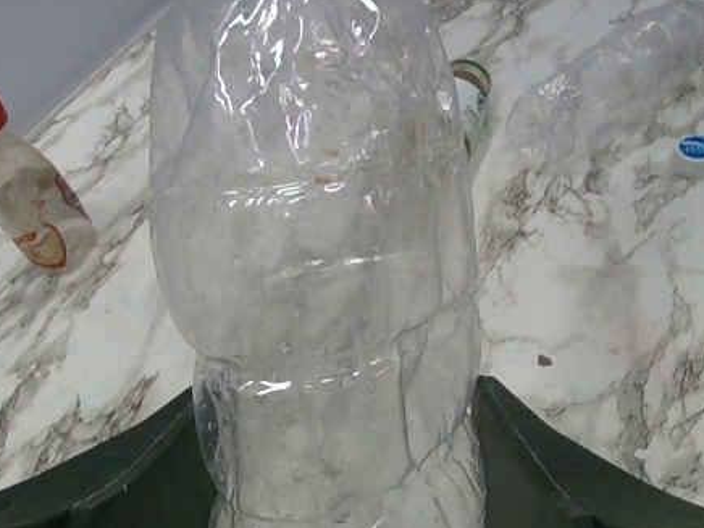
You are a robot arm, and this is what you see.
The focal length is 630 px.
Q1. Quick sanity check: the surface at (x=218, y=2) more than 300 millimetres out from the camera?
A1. No

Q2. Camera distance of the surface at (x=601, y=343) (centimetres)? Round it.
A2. 37

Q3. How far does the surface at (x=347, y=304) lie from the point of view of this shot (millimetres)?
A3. 113

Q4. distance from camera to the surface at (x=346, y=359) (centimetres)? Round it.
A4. 11

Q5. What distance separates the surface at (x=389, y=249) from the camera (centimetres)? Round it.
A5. 11

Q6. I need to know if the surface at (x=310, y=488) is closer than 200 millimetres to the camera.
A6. Yes

